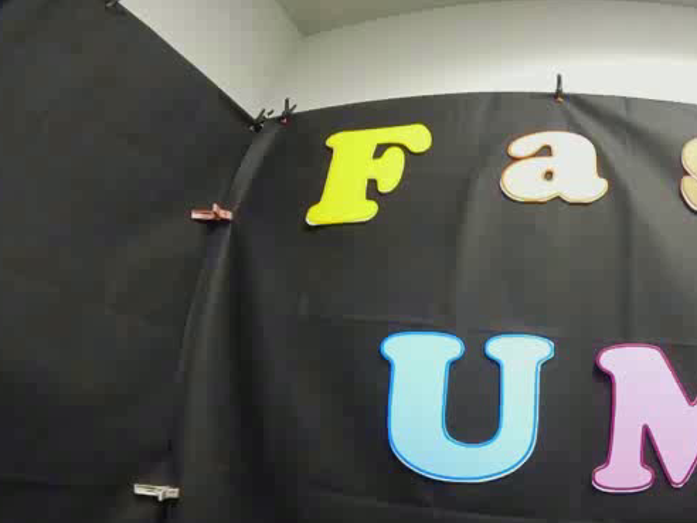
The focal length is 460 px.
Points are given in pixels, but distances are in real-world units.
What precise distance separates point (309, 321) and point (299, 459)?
33.3 cm

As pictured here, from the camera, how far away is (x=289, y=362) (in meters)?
0.96

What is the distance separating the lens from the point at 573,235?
0.84 m

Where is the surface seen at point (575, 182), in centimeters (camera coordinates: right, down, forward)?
(47.5, -21.9, 90.4)

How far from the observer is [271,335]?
3.316ft

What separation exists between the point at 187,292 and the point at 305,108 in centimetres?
77.7

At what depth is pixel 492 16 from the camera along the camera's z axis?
1.43 meters

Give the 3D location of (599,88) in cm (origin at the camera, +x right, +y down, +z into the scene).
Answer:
(62.8, -60.2, 106.4)

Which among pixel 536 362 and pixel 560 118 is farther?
pixel 560 118

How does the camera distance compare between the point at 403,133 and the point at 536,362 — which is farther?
the point at 403,133

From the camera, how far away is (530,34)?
129.5 centimetres

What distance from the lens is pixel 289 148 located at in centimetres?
129.6

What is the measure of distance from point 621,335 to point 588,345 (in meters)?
0.07

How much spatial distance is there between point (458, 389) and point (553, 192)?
523mm

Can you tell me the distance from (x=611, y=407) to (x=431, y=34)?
4.935 feet

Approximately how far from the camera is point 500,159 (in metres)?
1.01

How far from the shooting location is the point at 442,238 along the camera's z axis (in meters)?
0.95

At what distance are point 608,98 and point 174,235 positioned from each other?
113.0 centimetres

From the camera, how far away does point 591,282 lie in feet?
2.56

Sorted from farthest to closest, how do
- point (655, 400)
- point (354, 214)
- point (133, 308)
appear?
point (354, 214) > point (133, 308) > point (655, 400)

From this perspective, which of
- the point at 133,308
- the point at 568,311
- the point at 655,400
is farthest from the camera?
the point at 133,308

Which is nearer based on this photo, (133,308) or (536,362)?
(536,362)

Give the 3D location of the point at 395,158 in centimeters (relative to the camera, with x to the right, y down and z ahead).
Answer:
(10.0, -29.5, 111.2)
